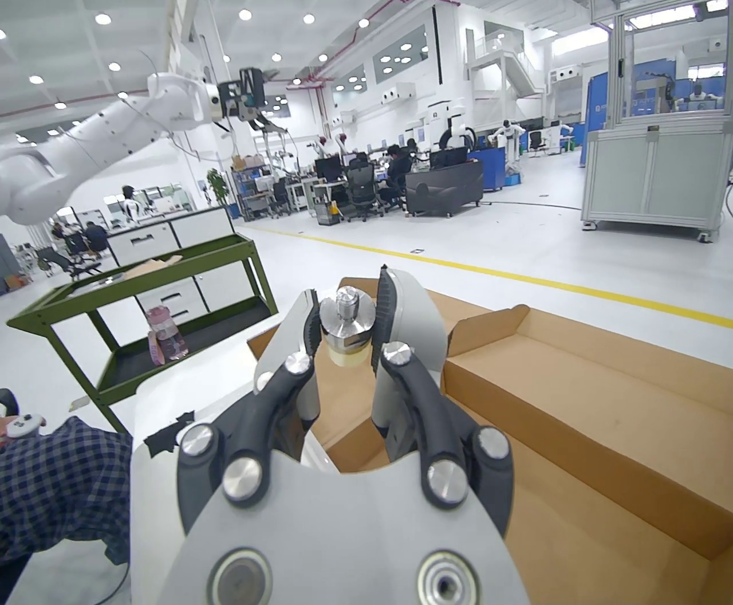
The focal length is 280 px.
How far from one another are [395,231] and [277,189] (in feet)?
12.28

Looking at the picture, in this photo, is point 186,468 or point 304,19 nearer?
point 186,468

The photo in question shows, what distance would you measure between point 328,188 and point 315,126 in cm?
356.1

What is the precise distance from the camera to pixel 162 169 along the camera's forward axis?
5.95 meters

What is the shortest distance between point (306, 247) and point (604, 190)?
3227 millimetres

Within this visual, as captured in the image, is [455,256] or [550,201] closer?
[455,256]

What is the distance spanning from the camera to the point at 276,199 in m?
6.22

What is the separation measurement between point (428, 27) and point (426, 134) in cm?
397.9

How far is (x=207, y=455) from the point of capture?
0.216 feet

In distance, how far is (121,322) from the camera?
2570 mm

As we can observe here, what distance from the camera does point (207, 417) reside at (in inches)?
14.50

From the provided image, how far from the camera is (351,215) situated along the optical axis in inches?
189.88

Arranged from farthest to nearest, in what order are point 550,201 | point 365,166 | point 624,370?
point 365,166 > point 550,201 > point 624,370

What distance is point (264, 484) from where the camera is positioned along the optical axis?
0.184 ft

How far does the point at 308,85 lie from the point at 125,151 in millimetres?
8408

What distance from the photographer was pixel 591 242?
2.15m

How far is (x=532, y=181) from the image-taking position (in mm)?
4923

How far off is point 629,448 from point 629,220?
288.2 centimetres

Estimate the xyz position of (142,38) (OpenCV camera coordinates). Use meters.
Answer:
(-3.668, -4.423, 4.326)

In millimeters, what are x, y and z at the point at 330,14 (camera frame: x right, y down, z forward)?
(-452, -5366, 4954)

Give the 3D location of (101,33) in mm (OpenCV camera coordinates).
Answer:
(-4029, -4142, 3831)

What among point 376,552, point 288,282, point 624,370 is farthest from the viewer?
point 288,282

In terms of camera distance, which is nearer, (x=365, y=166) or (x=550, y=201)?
(x=550, y=201)
